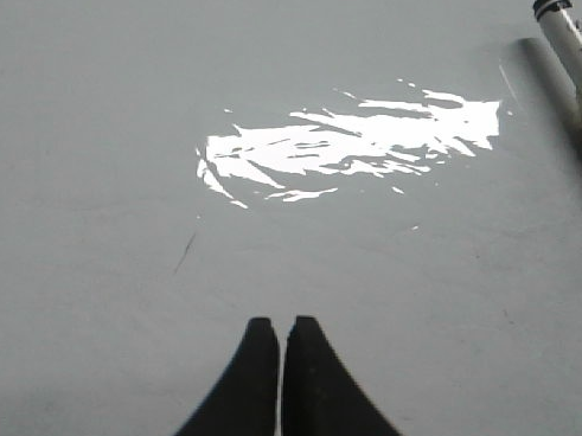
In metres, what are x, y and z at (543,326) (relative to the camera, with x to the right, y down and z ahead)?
(0.093, 0.040, 0.220)

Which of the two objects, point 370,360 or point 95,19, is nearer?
point 370,360

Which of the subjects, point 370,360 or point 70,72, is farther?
point 70,72

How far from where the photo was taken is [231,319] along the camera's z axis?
20.8cm

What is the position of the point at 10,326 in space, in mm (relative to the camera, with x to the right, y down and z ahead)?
(-95, 37, 200)

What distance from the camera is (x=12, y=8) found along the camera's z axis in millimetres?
254

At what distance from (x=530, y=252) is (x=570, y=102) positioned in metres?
0.080

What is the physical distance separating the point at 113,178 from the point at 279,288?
0.078m

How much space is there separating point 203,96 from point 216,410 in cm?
18.5

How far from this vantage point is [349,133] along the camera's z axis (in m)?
0.246

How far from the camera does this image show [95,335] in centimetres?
20.1

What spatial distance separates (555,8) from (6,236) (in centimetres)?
24.2

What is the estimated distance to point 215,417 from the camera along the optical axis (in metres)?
0.078

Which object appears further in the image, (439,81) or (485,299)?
(439,81)

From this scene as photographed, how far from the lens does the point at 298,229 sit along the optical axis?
226 mm

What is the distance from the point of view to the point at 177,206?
22.4cm

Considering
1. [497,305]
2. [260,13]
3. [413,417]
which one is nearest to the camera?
[413,417]

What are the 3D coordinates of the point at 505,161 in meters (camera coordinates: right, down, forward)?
(0.091, -0.024, 0.249)

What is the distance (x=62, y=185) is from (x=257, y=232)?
0.252 feet

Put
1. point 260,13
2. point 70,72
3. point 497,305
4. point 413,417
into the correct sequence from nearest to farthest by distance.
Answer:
point 413,417, point 497,305, point 70,72, point 260,13

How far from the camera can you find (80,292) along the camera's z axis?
20.7cm

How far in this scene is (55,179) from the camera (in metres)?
0.223

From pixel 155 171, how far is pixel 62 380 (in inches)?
3.25
